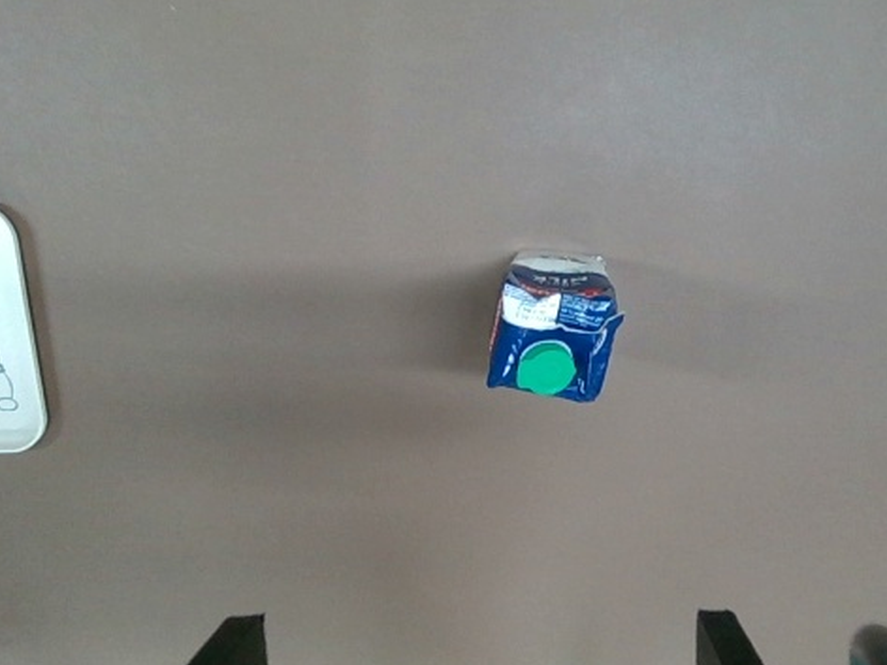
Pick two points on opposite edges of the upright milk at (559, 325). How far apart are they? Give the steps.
True size ≈ 7.0 cm
Endpoints: (497, 314), (615, 335)
Size in the image = √((615 - 497)² + (335 - 314)²) = 120 px
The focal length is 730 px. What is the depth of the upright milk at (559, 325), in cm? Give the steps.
Distance from the camera = focal length × true size / size in the image = 730 × 7.0 / 120 = 42.6 cm
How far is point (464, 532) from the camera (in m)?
0.675
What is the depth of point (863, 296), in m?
0.618
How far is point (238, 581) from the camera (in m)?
0.690
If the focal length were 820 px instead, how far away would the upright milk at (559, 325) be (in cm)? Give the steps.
Distance from the camera = focal length × true size / size in the image = 820 × 7.0 / 120 = 47.8 cm
